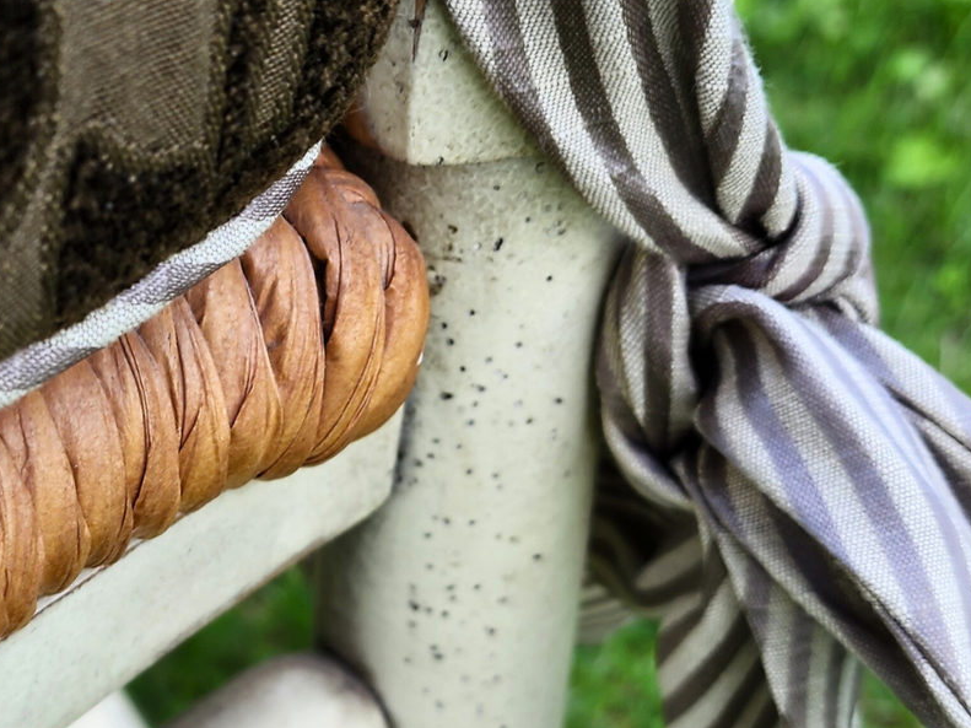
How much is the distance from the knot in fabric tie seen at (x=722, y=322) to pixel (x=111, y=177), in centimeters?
13.8 centimeters or so.
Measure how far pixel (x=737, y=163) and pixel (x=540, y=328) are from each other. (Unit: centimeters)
Around 5.3 centimeters, point to point.
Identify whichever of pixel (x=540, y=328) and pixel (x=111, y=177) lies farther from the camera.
Pixel (x=540, y=328) is further.
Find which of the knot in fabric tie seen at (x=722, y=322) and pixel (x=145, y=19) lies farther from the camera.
The farther one is the knot in fabric tie seen at (x=722, y=322).
